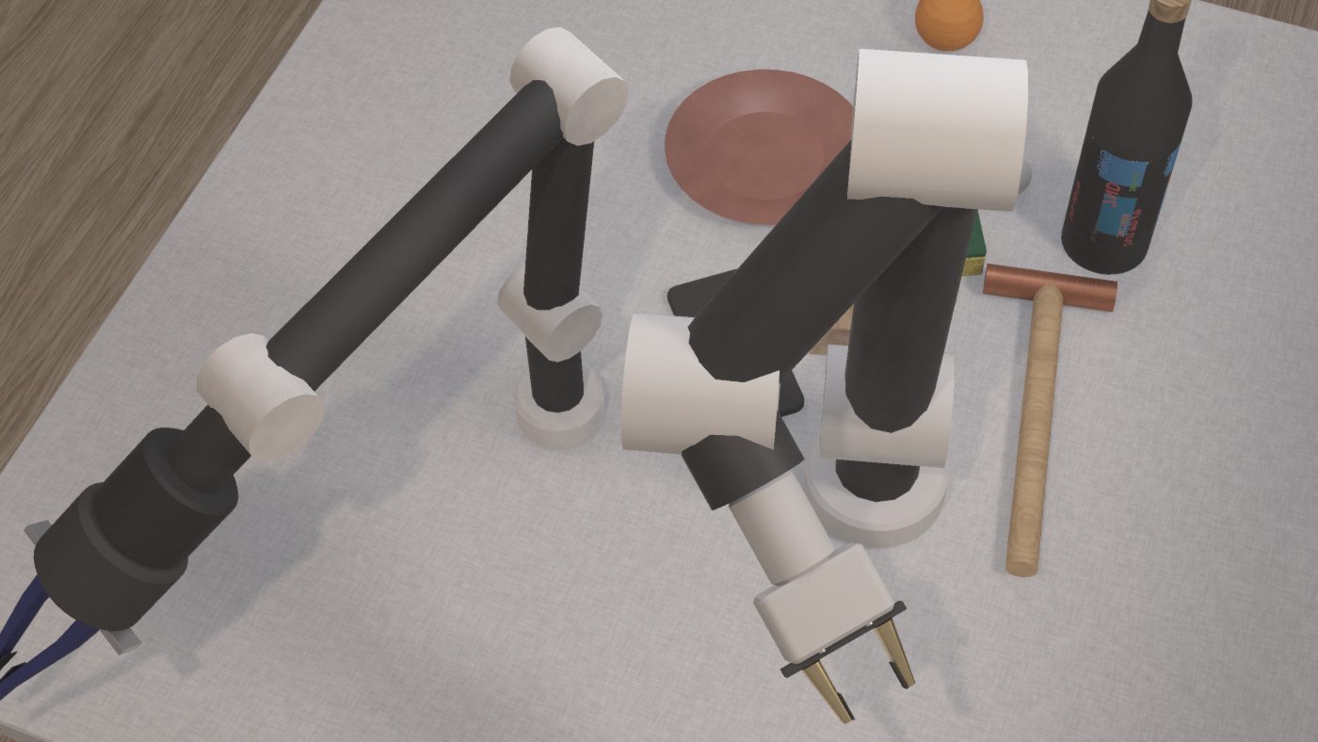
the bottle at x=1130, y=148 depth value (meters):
1.6
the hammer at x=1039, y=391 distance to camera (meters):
1.6
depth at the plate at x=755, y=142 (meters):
1.8
